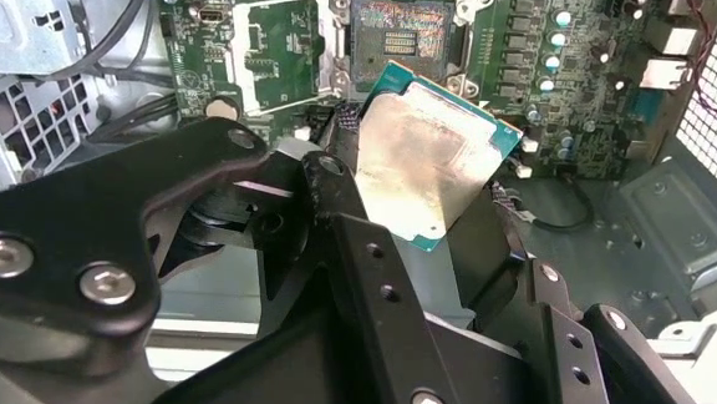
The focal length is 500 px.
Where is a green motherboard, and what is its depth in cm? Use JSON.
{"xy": [520, 4], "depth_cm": 27.8}
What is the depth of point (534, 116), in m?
0.316
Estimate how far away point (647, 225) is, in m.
0.270
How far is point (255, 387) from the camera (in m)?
0.063
